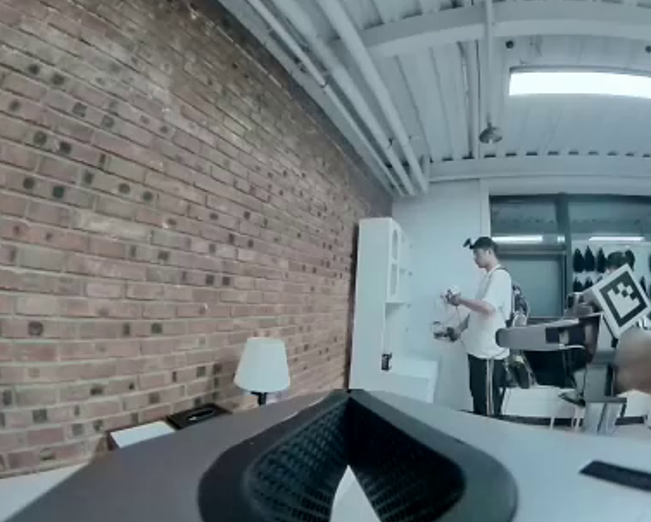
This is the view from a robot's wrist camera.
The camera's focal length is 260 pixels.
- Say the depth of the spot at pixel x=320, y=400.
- 101 mm
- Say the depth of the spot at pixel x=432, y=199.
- 2960 mm
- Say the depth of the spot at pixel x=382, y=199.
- 2846 mm
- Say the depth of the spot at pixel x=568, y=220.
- 2411 mm
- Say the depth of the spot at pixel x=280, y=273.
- 1352 mm
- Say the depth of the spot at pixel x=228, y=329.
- 1057 mm
